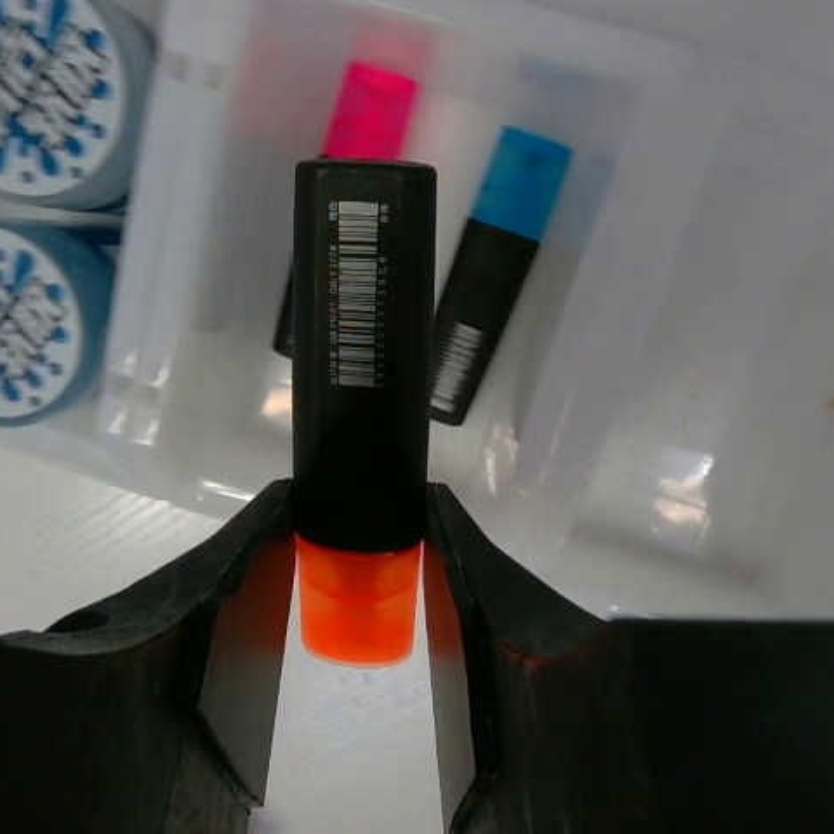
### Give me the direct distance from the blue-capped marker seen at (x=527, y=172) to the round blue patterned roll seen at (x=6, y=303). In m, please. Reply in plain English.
As the crow flies, the blue-capped marker seen at (x=527, y=172) to the round blue patterned roll seen at (x=6, y=303) is 0.171 metres.

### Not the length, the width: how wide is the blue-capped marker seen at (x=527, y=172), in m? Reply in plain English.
The blue-capped marker seen at (x=527, y=172) is approximately 0.026 metres in width.

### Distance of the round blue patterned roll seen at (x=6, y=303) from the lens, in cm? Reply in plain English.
From the lens, the round blue patterned roll seen at (x=6, y=303) is about 20.3 centimetres away.

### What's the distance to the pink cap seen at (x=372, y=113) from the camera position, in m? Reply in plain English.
Relative to the camera, the pink cap seen at (x=372, y=113) sits at a depth of 0.232 metres.

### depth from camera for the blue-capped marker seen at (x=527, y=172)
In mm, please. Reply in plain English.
The range from the camera to the blue-capped marker seen at (x=527, y=172) is 231 millimetres.

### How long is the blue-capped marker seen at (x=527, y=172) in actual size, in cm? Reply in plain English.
The longest measurement of the blue-capped marker seen at (x=527, y=172) is around 10.4 centimetres.

